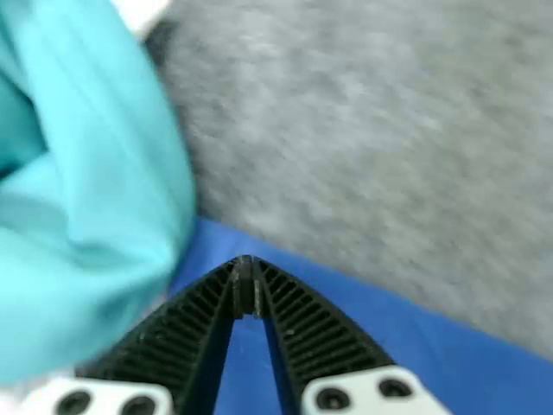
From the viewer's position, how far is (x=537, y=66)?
142mm

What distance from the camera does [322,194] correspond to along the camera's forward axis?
15.0cm

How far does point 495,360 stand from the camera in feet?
0.561

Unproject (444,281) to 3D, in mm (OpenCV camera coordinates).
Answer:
(73, 33, 163)

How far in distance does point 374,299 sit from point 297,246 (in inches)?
1.58

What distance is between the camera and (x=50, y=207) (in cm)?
11.4

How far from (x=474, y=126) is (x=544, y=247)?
0.060m

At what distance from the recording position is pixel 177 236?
0.375 ft

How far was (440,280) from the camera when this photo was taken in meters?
0.162

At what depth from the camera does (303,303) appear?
10.3 centimetres

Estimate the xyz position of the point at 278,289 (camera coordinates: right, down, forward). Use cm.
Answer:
(0.3, 2.4, 11.0)

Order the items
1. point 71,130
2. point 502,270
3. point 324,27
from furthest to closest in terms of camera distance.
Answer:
point 502,270 → point 324,27 → point 71,130

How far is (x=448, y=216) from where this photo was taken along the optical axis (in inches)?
6.12

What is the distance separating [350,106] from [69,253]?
10.3 centimetres

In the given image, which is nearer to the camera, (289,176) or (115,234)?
(115,234)

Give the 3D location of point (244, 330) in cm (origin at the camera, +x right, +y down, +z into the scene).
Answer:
(-0.9, 5.2, 16.1)

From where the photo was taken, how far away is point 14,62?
0.107 meters

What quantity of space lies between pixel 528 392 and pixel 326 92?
0.161m

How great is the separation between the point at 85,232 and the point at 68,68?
0.043 metres

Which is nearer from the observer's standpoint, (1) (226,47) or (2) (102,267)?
(2) (102,267)

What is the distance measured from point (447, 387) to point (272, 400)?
76mm

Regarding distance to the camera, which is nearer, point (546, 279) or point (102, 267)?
point (102, 267)

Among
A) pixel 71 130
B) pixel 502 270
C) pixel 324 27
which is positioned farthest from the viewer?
pixel 502 270
